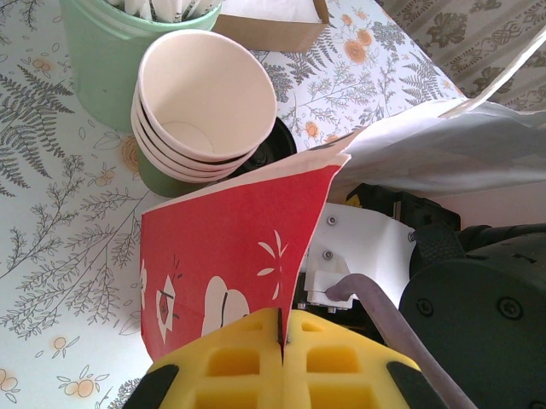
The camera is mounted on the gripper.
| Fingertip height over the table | 25 centimeters |
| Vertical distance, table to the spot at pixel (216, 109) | 10 centimeters |
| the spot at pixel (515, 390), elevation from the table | 28 centimeters |
